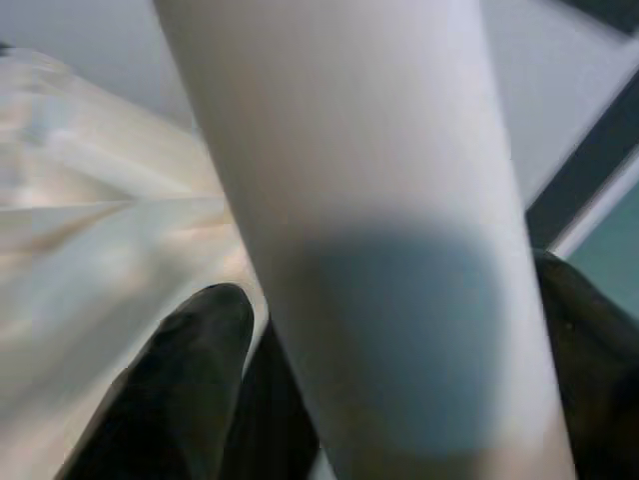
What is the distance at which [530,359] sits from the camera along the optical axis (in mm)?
62

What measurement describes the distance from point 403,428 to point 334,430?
13mm

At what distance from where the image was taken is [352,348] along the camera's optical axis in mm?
58

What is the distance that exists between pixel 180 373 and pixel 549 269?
7.1 centimetres

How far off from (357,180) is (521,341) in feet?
0.115

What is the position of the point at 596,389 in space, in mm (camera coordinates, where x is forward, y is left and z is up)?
(60, -41, -23)

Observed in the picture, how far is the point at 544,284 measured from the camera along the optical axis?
78 millimetres

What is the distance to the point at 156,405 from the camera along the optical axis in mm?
60

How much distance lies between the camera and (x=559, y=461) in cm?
6.2

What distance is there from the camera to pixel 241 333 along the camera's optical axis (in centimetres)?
8.6

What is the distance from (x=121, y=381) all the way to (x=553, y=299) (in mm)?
76

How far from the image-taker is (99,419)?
5.9 cm

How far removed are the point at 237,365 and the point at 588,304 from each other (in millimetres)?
65

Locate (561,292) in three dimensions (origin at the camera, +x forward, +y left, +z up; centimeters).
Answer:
(7.4, -4.4, -1.1)

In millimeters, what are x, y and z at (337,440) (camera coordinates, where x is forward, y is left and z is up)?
(67, -3, -34)

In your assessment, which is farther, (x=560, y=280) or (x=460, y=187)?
(x=560, y=280)

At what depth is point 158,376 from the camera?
64mm

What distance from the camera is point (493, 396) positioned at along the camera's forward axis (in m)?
0.058

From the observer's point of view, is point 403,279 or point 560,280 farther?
point 560,280

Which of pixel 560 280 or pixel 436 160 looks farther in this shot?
pixel 560 280

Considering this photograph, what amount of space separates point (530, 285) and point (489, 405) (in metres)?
0.020
